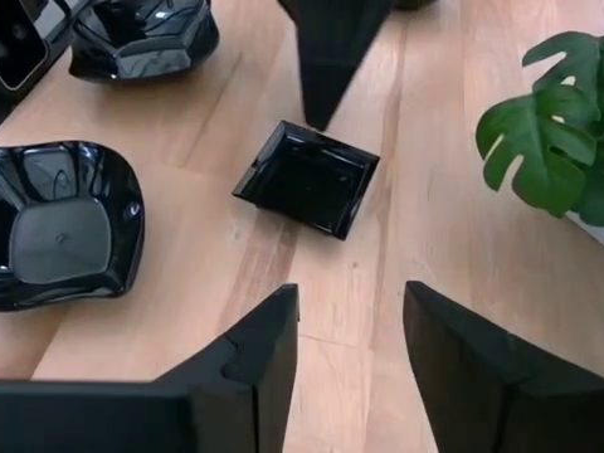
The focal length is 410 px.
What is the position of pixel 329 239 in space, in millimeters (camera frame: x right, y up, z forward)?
(15, -7, 221)

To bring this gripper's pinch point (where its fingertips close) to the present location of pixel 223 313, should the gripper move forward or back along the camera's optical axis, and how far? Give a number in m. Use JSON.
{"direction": "forward", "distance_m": 0.085}

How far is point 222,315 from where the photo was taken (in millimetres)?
194

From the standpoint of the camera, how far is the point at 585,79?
169mm

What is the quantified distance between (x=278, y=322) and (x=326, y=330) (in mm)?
120

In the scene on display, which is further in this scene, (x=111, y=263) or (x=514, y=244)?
(x=514, y=244)

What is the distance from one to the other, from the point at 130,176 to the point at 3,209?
0.06m

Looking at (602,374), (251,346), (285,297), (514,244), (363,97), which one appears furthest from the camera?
(363,97)

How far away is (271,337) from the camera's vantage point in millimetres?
73

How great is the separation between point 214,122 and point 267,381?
218mm

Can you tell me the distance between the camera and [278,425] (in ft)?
0.26

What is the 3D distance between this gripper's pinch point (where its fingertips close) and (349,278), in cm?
10.2

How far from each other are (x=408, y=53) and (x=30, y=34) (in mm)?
256

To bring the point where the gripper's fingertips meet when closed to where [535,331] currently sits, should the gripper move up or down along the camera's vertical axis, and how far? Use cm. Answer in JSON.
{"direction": "down", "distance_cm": 3.4}

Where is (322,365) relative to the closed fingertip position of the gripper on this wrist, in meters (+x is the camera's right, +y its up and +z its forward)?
(-0.003, -0.044, 0.077)

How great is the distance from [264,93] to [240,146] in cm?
5.1

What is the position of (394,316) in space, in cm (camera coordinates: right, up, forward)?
(4.6, -4.5, 20.2)

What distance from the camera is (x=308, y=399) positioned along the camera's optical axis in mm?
177

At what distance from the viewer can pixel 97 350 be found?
0.589ft

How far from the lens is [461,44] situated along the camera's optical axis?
331mm

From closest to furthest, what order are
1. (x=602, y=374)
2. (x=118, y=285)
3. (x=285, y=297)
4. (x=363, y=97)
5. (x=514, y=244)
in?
(x=285, y=297) < (x=118, y=285) < (x=602, y=374) < (x=514, y=244) < (x=363, y=97)

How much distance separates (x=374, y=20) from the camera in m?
0.18

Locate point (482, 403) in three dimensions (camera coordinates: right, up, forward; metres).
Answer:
(0.029, -0.029, 0.065)

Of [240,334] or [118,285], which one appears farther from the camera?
[118,285]

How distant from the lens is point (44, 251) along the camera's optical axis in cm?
19.5

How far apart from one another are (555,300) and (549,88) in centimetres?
11.1

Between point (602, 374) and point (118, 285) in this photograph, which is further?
point (602, 374)
